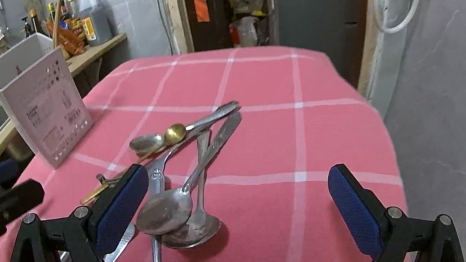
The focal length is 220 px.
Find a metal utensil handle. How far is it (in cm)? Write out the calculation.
Location: (226, 109)
Edge pixels: (187, 130), (238, 102)
Size in pixels = √((238 − 187)² + (130 − 102)²) = 58 px
Actual size ≈ 7.2 cm
Depth = focal length × actual size ÷ size in pixels = 220 × 7.2 ÷ 58 = 27.3 cm
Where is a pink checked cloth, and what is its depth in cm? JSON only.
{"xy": [284, 258], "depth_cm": 11.3}
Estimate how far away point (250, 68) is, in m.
0.321
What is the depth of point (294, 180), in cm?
16.0
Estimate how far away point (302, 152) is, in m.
0.185
